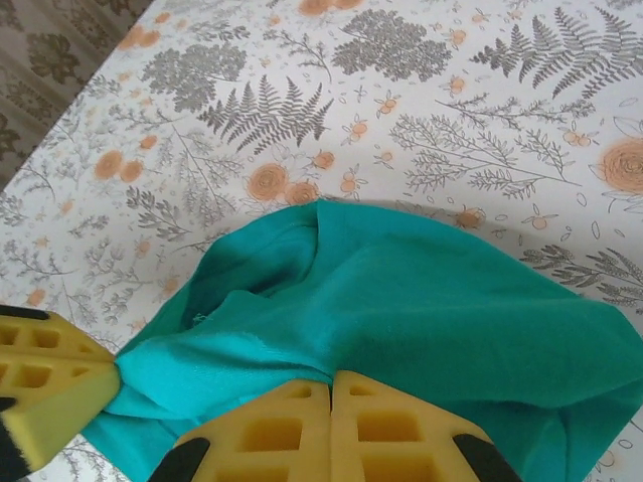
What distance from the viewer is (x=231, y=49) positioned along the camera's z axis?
467 mm

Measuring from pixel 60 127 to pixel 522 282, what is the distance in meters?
0.573

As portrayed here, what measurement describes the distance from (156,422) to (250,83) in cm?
36.8

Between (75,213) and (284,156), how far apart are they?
0.831 feet

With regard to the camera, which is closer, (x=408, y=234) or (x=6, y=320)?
(x=6, y=320)

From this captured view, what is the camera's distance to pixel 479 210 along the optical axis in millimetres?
297

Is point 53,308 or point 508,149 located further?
point 53,308

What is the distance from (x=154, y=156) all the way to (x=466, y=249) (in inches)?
13.74

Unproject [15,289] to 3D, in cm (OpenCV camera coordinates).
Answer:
(-33.0, 5.2, 42.2)

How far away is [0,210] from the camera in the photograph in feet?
1.595

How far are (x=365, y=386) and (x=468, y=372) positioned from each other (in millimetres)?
80

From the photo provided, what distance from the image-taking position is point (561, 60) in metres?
0.325

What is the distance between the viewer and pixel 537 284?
0.224 meters

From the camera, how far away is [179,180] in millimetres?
409

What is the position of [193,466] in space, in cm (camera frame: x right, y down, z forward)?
(-1.9, 3.3, 5.7)

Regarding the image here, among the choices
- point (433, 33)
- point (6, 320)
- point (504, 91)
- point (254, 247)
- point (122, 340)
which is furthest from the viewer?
point (433, 33)

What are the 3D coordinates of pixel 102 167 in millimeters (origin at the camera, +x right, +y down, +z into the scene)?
(-256, -86, 457)

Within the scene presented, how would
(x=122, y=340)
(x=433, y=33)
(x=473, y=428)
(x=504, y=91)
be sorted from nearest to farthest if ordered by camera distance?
(x=473, y=428) → (x=504, y=91) → (x=122, y=340) → (x=433, y=33)

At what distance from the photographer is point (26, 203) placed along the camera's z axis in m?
0.476

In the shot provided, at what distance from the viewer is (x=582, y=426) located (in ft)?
0.601

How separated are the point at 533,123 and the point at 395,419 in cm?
31.3

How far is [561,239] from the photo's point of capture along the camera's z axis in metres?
0.271

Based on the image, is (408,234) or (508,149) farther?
(508,149)
